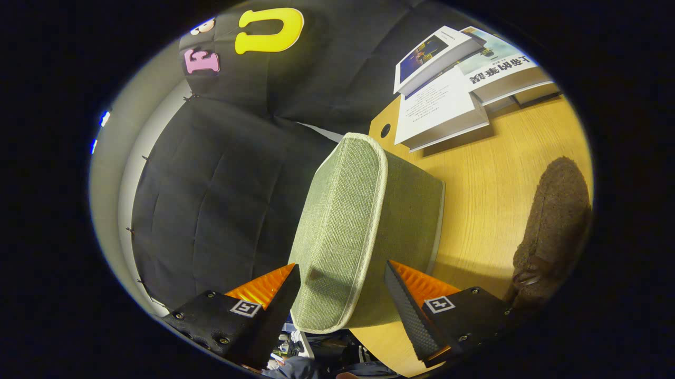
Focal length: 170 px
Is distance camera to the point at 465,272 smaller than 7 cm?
No
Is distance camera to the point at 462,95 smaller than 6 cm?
No
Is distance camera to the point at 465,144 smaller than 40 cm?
Yes
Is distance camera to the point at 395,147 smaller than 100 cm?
Yes
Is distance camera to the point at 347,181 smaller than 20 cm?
Yes
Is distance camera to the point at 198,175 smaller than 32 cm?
No
